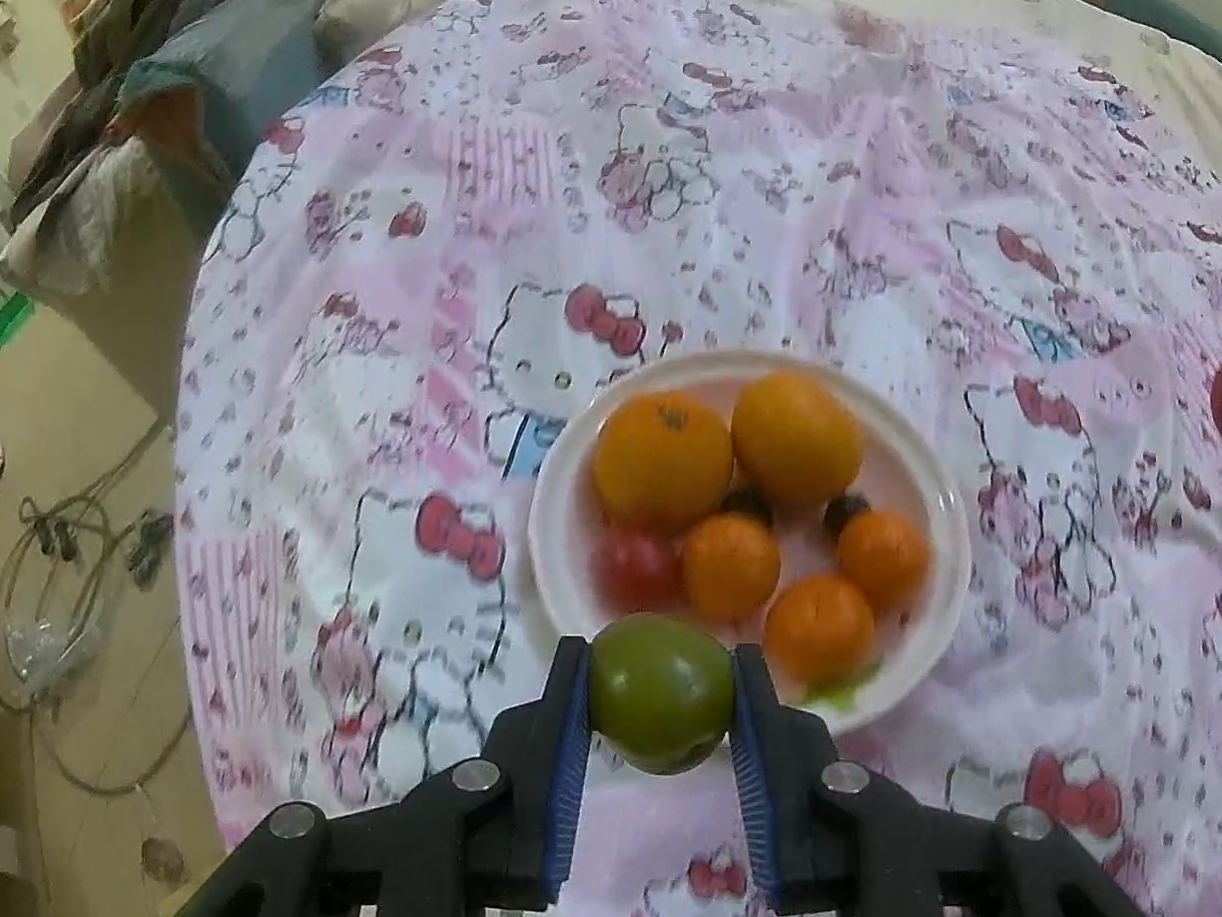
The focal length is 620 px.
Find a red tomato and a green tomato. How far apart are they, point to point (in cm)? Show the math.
Red tomato: at (633, 563), depth ≈ 25.4 cm
Green tomato: at (661, 699), depth ≈ 10.6 cm
Difference across the image ≈ 1.4 cm
Depth difference = 25.4 - 10.6 = 14.8 cm
Total distance = √(difference across the image² + depth difference²) = √(1.4² + 14.8²) = 14.9 cm
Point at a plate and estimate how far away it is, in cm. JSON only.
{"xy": [905, 478], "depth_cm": 28.8}
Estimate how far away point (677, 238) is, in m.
0.363
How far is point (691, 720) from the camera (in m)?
0.105
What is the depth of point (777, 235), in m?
0.380
